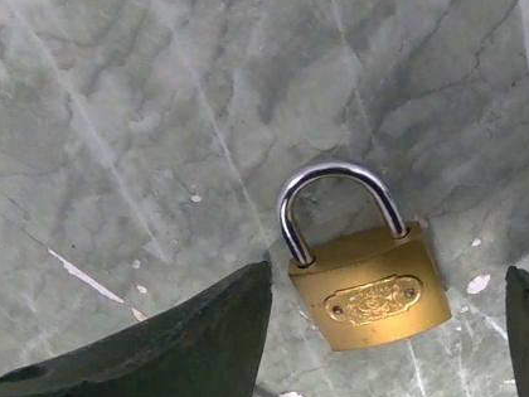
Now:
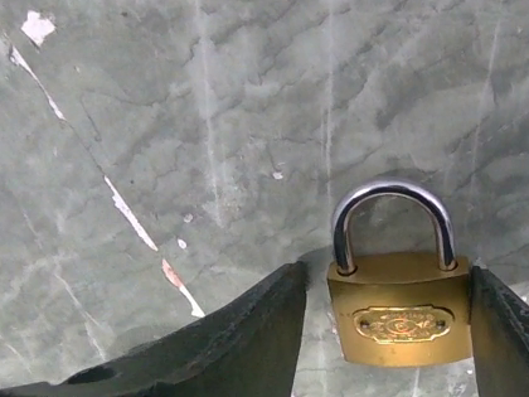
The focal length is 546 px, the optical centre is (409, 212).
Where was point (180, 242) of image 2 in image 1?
[140, 288]
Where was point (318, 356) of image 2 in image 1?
[310, 356]
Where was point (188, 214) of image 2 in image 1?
[135, 260]
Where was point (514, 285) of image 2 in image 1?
[462, 232]
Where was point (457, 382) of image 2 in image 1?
[451, 342]
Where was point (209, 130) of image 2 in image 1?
[117, 176]
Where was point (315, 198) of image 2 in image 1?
[238, 208]
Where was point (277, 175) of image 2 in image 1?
[196, 198]
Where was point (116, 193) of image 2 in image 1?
[64, 261]
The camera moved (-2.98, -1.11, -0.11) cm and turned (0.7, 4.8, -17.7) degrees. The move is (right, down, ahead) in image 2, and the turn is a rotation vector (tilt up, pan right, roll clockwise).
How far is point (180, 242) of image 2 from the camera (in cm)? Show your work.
Match in image 1: (140, 288)
Lens distortion: small
Corrected for the turn = (140, 288) rotated by (-0.7, -4.8, 17.7) degrees = (69, 202)
Parallax in x = 69 - 180 = -111 px
Pixels from centre = 69 - 409 = -340 px
Depth = (focal length * move right - pixels from centre * move ahead) / parallax = (546 * (-2.98) - (-340) * (-0.11)) / (-111) = (-1627.08 - 37.4) / (-111) = -1664.48 / (-111) = 15.0 cm
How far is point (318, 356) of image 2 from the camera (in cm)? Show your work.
Match in image 1: (310, 356)
Lens distortion: small
Corrected for the turn = (310, 356) rotated by (-0.7, -4.8, 17.7) degrees = (221, 321)
Parallax in x = 221 - 318 = -97 px
Pixels from centre = 221 - 409 = -188 px
Depth = (focal length * move right - pixels from centre * move ahead) / parallax = (546 * (-2.98) - (-188) * (-0.11)) / (-97) = (-1627.08 - 20.68) / (-97) = -1647.76 / (-97) = 17.0 cm
